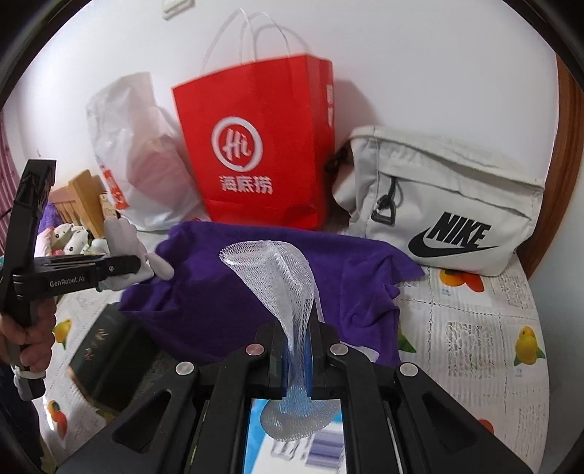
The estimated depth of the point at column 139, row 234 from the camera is 41.7 centimeters.
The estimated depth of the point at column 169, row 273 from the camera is 21.6 centimeters.
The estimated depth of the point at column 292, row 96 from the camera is 22.7 centimeters.
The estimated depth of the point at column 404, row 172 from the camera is 24.5 centimeters.
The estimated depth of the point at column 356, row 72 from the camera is 27.4 centimeters.
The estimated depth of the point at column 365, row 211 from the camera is 30.0 centimeters.
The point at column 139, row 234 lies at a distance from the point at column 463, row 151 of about 62.4 centimeters.
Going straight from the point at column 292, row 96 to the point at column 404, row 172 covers 16.6 centimeters.
